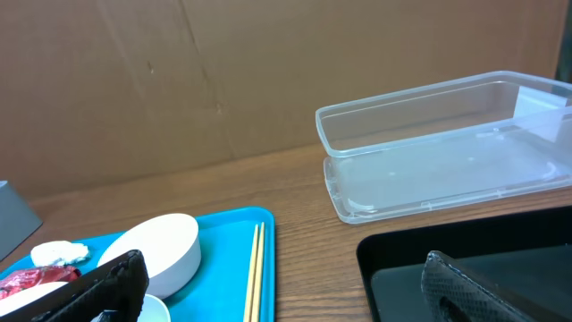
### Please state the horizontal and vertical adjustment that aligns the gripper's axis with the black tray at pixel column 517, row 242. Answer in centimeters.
right 23.2 cm, down 12.3 cm

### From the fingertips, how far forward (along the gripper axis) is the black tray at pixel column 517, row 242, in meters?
0.156 m

